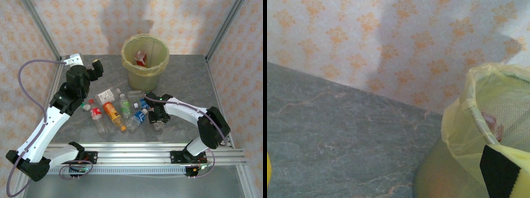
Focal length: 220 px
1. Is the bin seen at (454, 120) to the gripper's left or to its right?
right
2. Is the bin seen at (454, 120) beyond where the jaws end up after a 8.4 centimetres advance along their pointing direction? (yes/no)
yes
